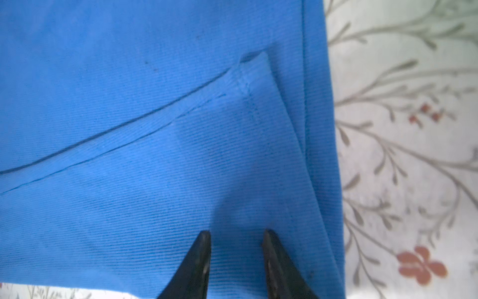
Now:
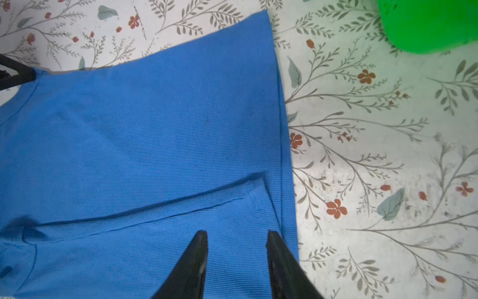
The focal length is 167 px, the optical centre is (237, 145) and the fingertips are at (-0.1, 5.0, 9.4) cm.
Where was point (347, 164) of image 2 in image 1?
[439, 172]
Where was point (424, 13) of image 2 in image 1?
out of view
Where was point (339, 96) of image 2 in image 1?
[403, 29]
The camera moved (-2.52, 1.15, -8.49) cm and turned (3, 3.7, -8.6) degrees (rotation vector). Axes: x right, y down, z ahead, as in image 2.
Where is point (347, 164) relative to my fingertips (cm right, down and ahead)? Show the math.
Match in image 1: (439, 172)
Lens distortion: small
Corrected for the turn = (439, 172) rotated by (-3, -3.7, 8.6) degrees = (410, 206)
Shift in x = 410 - 347 = 63 px
Pixels from centre = 410 - 237 = 173 px
Depth = (focal length * move right - pixels from centre * move ahead) / shift = (167 * (-2.52) - 173 * (-8.49)) / 63 = (-420.84 - (-1468.77)) / 63 = 1047.93 / 63 = 16.6 cm
Right of the camera = (x - centre x) * depth / focal length = (347 - 237) * 16.6 / 167 = 10.9 cm
Down from the camera = (y - centre y) * depth / focal length = (164 - 145) * 16.6 / 167 = 1.9 cm
Offset = (right, down, depth) - fingertips = (10.9, 1.9, 16.6) - (-0.1, 5.0, 9.4) = (11.0, -3.1, 7.2) cm
Between the fingers? no
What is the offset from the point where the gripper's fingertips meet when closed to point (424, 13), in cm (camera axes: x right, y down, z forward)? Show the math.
Match in image 1: out of view, so can't triangulate
Depth by eye ≈ 11.6 cm
Right of the camera ≈ 13.0 cm
Down from the camera ≈ -8.6 cm
Offset = (right, down, depth) - fingertips = (13.0, -8.6, 11.6) - (-0.1, 5.0, 9.4) = (13.1, -13.6, 2.2) cm
Between the fingers? no
